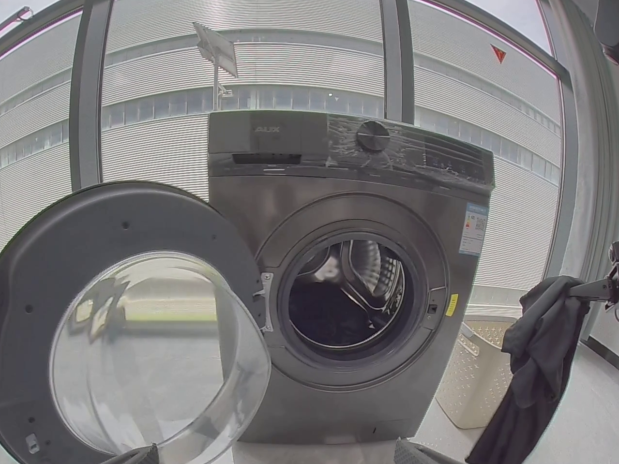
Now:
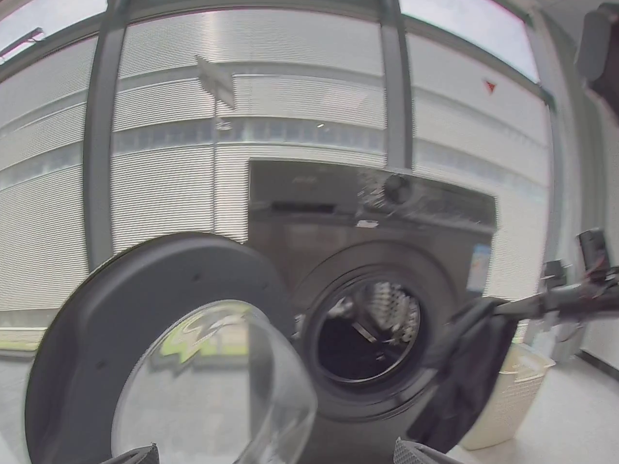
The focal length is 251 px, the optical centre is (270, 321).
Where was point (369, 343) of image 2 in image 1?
[359, 310]
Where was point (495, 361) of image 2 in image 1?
moved
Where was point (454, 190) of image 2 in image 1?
[440, 140]
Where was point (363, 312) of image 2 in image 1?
[353, 278]
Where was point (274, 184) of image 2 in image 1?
[233, 135]
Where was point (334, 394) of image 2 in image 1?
[310, 358]
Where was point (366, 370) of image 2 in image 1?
[349, 337]
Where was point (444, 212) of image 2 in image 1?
[428, 163]
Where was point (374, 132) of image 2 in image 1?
[372, 93]
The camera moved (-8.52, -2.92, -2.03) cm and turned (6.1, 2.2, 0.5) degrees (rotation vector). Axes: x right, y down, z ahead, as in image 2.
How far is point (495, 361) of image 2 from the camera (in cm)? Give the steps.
In image 1: it moved, so can't triangulate
Depth ≈ 32.4 cm
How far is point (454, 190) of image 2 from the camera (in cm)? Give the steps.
In image 1: (440, 140)
Lens distortion: too large to triangulate
Depth ≈ 42.6 cm
